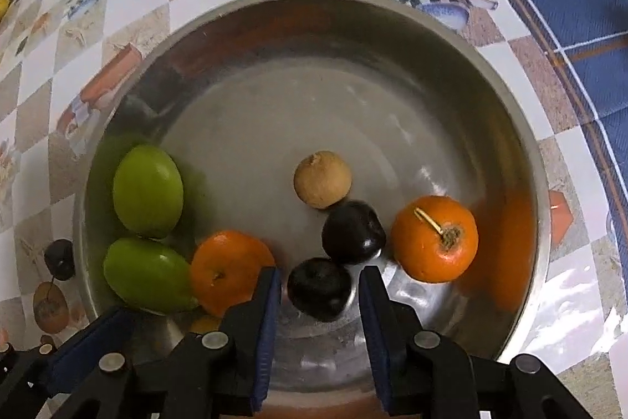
Looking at the image, the brown fruit seen at [322, 177] is positioned relative to the large green fruit seen at [141, 269] in this vertical direction: up.
Toward the metal bowl seen at [279, 77], the brown fruit seen at [322, 177] must move in the image in this vertical direction: up.
In the frame, the metal bowl seen at [279, 77] relative to the large green fruit seen at [141, 269] is on the right.
The brown fruit seen at [322, 177] lies, in relation to the large green fruit seen at [141, 269], on the right side of it in the image.
The metal bowl seen at [279, 77] is the target; the vertical direction the dark round fruit seen at [353, 235] needs to travel in the image is up.
The side of the image the large green fruit seen at [141, 269] must move toward to reach the dark round fruit seen at [353, 235] is the right.
